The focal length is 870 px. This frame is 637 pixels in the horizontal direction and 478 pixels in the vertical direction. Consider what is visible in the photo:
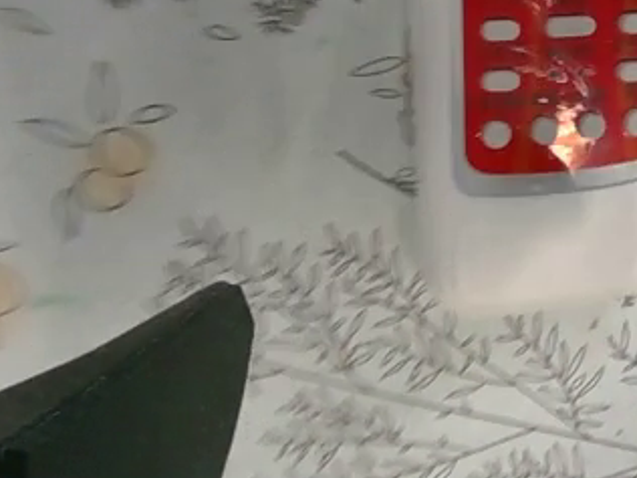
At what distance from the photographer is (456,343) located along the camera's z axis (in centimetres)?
19.2

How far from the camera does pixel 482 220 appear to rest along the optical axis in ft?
0.563

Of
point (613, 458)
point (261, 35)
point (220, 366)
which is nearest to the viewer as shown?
point (220, 366)

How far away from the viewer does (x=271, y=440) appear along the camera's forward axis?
19.4 centimetres

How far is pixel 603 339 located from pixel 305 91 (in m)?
0.091

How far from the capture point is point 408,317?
0.617ft

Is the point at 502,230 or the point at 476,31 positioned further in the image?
the point at 502,230

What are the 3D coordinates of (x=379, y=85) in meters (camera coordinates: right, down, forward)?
(0.012, -0.030, 0.170)

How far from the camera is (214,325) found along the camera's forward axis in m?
0.138

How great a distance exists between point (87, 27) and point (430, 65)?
2.39 inches

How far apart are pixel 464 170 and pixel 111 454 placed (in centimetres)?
8.7

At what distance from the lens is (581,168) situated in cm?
16.4

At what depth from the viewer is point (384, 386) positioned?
193 millimetres

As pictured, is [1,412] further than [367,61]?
No

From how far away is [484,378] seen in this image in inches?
7.72

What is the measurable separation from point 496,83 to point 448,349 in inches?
2.55

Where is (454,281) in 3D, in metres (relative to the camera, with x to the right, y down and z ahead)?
(0.029, 0.009, 0.180)

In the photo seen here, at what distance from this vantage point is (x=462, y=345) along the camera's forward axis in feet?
0.631

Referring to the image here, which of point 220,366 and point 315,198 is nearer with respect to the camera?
point 220,366

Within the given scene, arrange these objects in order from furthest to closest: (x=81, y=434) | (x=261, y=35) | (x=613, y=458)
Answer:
(x=613, y=458) → (x=261, y=35) → (x=81, y=434)

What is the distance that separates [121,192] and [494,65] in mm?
73

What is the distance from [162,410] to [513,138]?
8.1 cm

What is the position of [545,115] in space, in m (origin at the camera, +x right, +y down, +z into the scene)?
(0.043, -0.023, 0.159)
